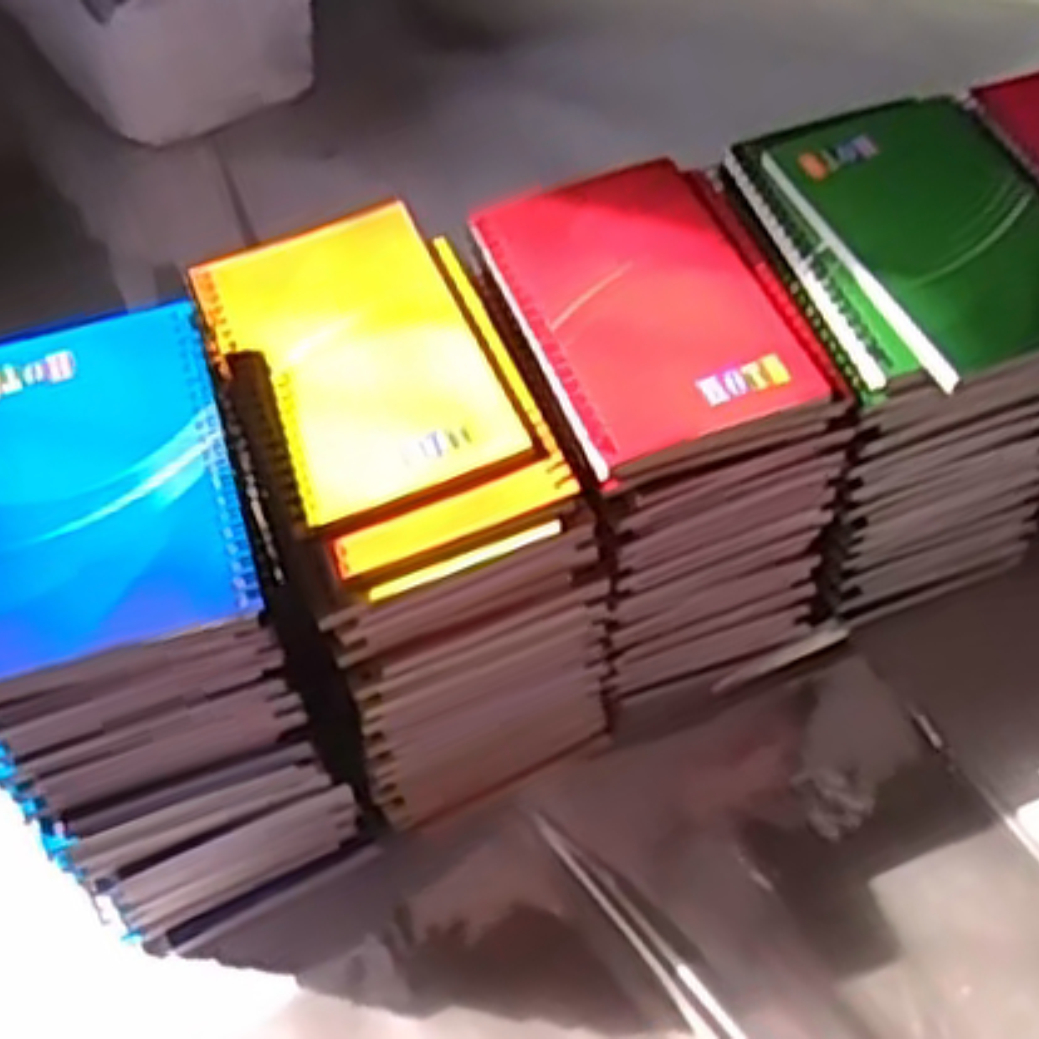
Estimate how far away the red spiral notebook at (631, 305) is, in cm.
53.3
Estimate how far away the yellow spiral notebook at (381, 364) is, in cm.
52.1
